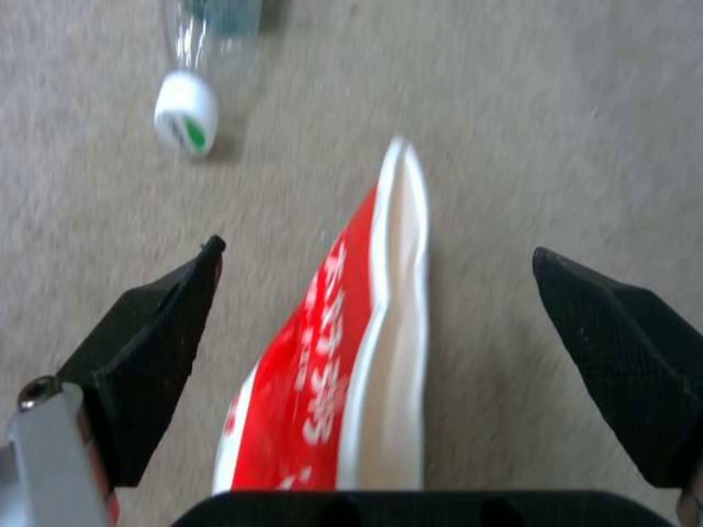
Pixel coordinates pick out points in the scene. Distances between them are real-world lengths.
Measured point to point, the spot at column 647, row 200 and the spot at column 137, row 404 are 10 inches apart.
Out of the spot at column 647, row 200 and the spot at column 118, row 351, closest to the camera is the spot at column 118, row 351.
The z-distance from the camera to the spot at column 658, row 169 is 8 inches.
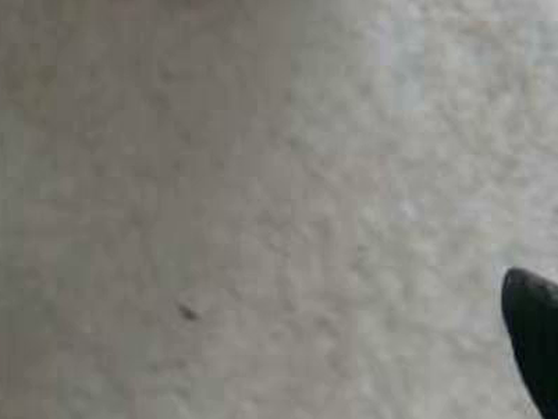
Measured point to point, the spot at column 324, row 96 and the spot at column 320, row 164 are 1 inch apart.
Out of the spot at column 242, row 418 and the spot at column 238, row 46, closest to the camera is the spot at column 242, row 418.
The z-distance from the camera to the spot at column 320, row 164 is 9 inches.
